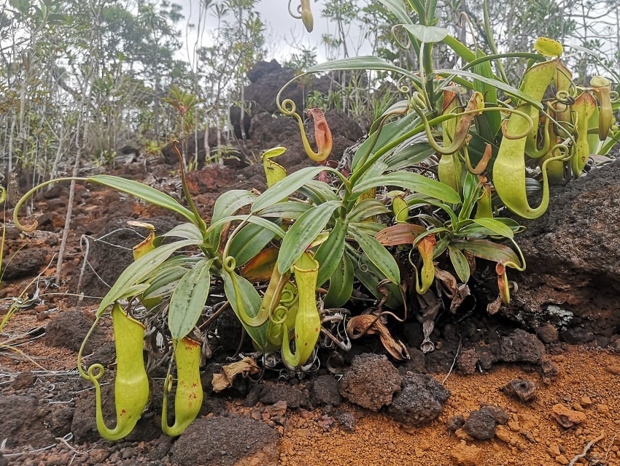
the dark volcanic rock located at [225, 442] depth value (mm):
505
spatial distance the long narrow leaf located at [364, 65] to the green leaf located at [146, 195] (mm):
317
